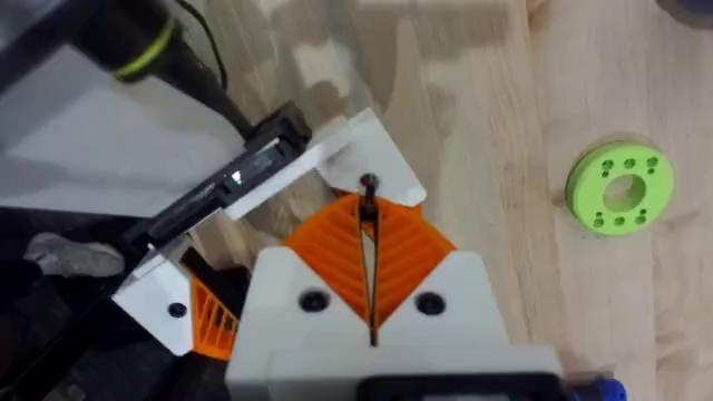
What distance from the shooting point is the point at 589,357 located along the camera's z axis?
475mm

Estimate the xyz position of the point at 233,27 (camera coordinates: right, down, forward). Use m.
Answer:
(-0.106, -0.139, 0.338)

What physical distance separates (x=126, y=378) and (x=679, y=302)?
1763 millimetres

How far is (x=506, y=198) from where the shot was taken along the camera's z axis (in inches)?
15.56

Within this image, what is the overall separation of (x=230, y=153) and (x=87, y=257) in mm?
1402

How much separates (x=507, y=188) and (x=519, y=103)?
8.2 cm

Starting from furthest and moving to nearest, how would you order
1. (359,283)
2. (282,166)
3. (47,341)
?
(47,341) → (282,166) → (359,283)

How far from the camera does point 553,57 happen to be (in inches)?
13.61

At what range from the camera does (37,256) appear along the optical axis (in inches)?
50.42

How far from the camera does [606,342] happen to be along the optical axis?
46.7 cm

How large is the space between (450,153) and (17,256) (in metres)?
1.53

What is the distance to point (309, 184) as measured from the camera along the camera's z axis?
1.283 ft

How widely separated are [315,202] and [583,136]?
25.5 cm

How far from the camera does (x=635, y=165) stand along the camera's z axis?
1.185ft

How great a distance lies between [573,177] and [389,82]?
19.1 centimetres

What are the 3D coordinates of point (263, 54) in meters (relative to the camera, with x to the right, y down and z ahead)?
(-0.083, -0.119, 0.345)

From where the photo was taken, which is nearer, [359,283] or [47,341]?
[359,283]

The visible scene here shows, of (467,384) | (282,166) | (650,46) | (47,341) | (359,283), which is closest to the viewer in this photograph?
(467,384)

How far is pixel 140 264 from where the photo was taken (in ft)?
0.68

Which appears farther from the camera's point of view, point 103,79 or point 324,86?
point 324,86

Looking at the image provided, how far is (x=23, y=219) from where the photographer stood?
53.78 inches

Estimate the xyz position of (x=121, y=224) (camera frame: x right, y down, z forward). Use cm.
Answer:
(-79.1, 9.9, 134.6)
